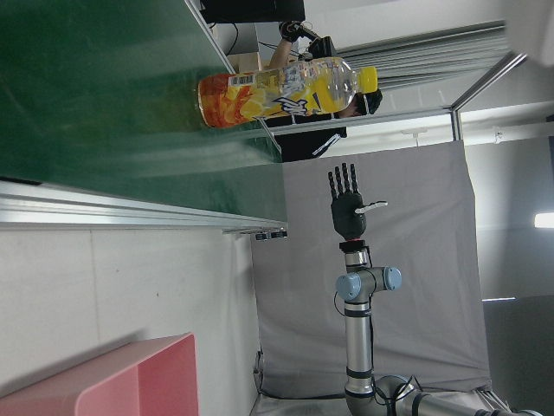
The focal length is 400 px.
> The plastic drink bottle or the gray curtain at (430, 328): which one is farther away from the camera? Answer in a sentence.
Between the plastic drink bottle and the gray curtain at (430, 328), the more distant from the lens is the gray curtain.
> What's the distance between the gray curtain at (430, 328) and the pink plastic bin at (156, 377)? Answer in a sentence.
The vector from the gray curtain at (430, 328) to the pink plastic bin at (156, 377) has a length of 1282 millimetres.
